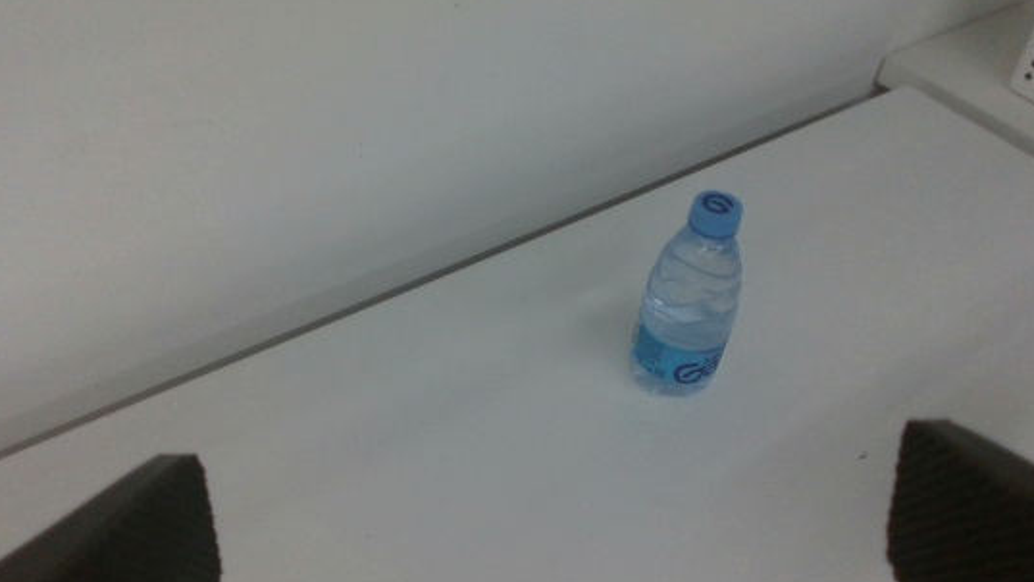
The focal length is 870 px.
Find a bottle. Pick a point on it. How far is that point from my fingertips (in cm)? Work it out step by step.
Where the fingertips would meet: at (551, 503), depth ≈ 11.9 cm
Bottle: at (690, 318), depth ≈ 57.8 cm
Ahead = object depth - fingertip depth = 57.8 - 11.9 = 45.9 cm
Right of the fingertips ≈ 10.6 cm
Down from the fingertips ≈ -1.2 cm
Distance = sqrt(ahead^2 + right^2 + down^2) = sqrt(45.9^2 + 10.6^2 + (-1.2)^2) = 47.1 cm
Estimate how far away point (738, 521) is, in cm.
56.9
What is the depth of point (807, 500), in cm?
58.0
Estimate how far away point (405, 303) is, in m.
0.693
